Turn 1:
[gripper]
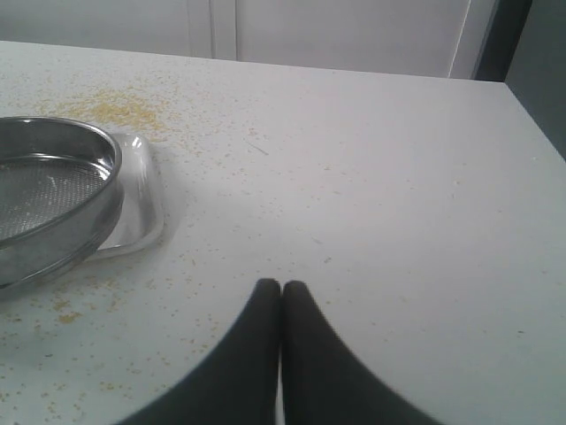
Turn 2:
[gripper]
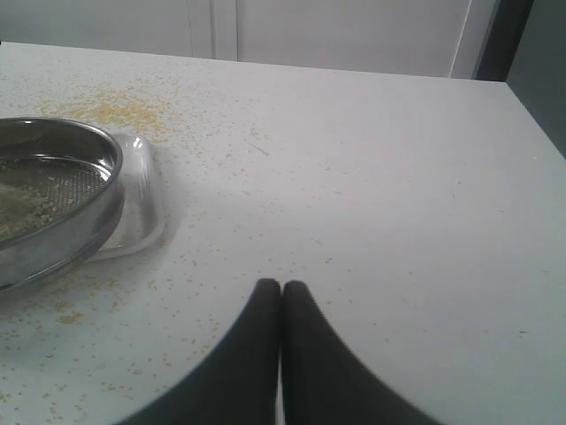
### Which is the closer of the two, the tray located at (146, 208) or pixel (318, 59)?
The tray located at (146, 208).

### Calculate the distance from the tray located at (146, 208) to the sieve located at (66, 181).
About 8.1 cm.

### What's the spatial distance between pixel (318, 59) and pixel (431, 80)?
About 41.4 cm.

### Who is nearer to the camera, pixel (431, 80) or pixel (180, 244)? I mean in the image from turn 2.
Pixel (180, 244).

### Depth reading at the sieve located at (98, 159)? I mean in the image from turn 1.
About 40.7 cm.

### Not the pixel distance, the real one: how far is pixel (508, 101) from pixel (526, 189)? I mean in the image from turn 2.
About 22.1 cm.

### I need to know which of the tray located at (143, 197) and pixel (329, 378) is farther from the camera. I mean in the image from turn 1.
The tray located at (143, 197).

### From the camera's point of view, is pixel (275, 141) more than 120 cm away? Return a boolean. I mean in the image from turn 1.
False

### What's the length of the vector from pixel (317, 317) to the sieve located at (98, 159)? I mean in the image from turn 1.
About 36.5 cm.

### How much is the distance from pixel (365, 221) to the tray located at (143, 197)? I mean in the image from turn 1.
About 20.7 cm.

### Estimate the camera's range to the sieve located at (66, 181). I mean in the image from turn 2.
About 41.0 cm.

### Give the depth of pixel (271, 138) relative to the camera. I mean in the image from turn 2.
About 51.4 cm.

